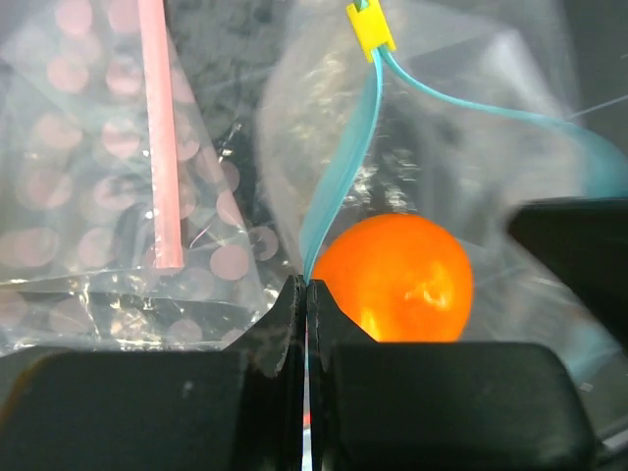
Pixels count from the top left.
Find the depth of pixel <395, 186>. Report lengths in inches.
Estimated at 11.9 in.
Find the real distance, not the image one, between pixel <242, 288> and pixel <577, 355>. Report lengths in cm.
30.7 cm or so.
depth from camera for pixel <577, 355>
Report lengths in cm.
It's about 34.8 cm away.
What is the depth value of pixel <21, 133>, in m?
I'd estimate 0.250 m.
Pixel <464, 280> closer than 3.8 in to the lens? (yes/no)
no
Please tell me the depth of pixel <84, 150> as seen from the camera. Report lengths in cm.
Maybe 25.9 cm.
